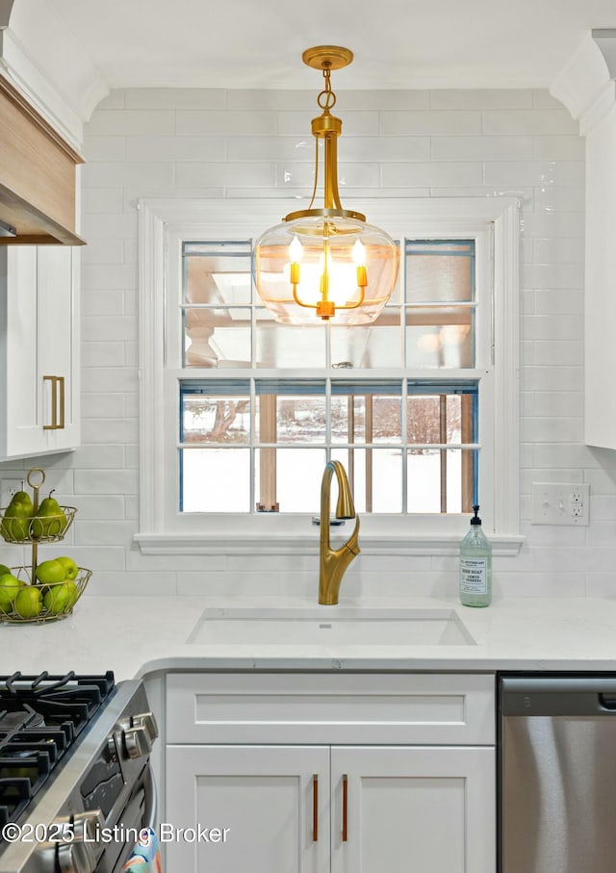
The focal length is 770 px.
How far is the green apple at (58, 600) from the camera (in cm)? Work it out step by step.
Edge pixels: (61, 584), (60, 615)
Real span ~ 8.7 cm
Span in pixels = sqrt((61 - 60)**2 + (615 - 584)**2) = 31 px
Depth = focal length * real span / span in pixels = 770 * 8.7 / 31 = 216.1 cm
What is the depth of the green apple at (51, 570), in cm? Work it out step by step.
Edge pixels: (36, 572), (65, 572)
Real span ~ 8.3 cm
Span in pixels = 65 - 36 = 29 px
Depth = focal length * real span / span in pixels = 770 * 8.3 / 29 = 220.4 cm
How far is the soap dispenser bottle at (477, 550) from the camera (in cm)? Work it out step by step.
Edge pixels: (475, 505), (475, 608)
Real span ~ 31.2 cm
Span in pixels = 608 - 505 = 103 px
Depth = focal length * real span / span in pixels = 770 * 31.2 / 103 = 233.2 cm
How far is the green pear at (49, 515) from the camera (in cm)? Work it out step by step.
Edge pixels: (51, 491), (51, 539)
Real span ~ 13.6 cm
Span in pixels = 539 - 491 = 48 px
Depth = focal length * real span / span in pixels = 770 * 13.6 / 48 = 218.2 cm
